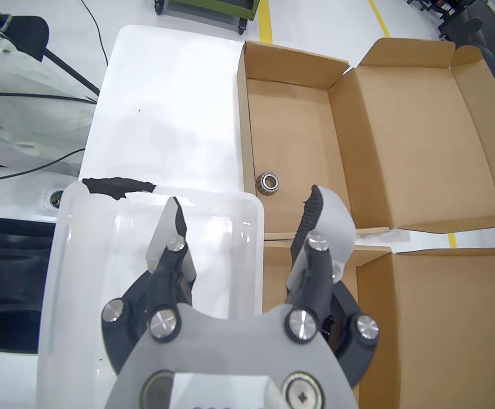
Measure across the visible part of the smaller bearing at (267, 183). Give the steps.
Actual size ≈ 3.7 cm
Edges: (259, 175), (275, 191)
Size in the image = sqrt((275 - 259)^2 + (191 - 175)^2) = 23 px
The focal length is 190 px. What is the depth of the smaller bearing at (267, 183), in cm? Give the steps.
Distance = focal length * actual size / size in the image = 190 * 3.7 / 23 = 30.6 cm
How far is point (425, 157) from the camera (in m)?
0.286
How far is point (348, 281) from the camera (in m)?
0.297
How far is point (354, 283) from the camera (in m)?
0.299
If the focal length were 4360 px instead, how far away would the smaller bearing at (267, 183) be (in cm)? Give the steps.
Distance = focal length * actual size / size in the image = 4360 * 3.7 / 23 = 701.4 cm
